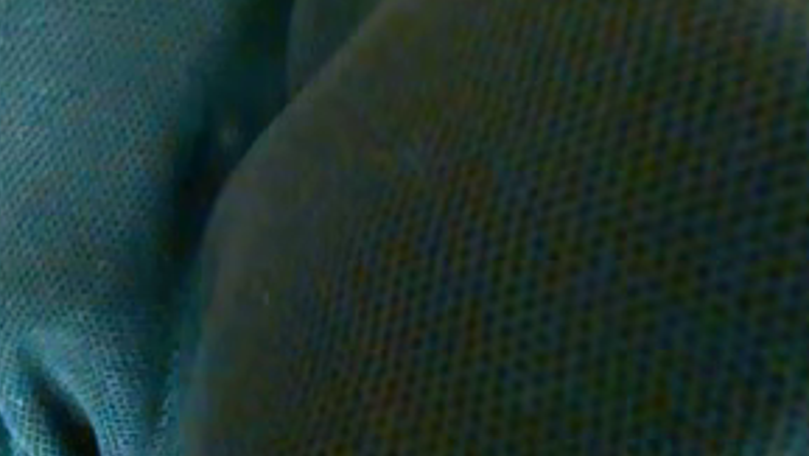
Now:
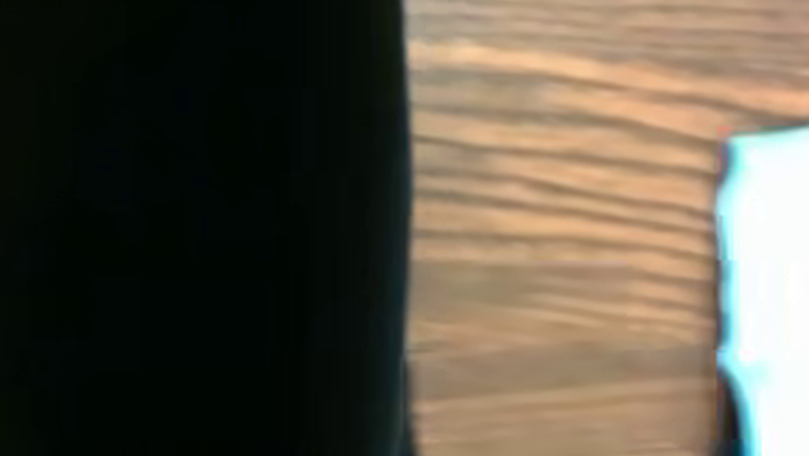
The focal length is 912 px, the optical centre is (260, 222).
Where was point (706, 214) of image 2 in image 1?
out of view
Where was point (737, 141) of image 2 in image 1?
out of view
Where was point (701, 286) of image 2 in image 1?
out of view
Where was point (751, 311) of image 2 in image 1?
out of view
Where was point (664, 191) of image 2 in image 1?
out of view
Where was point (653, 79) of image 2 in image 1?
out of view
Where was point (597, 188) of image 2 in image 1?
out of view
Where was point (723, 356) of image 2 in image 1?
out of view
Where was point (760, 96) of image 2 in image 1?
out of view
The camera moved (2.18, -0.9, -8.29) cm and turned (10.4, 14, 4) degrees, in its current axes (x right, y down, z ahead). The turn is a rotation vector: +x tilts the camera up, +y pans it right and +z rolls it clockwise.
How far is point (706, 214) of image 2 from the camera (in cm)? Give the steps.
Same point in image 1: out of view, so can't triangulate
Depth: about 22.9 cm
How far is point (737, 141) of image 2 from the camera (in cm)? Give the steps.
Same point in image 1: out of view, so can't triangulate
Depth: about 22.5 cm
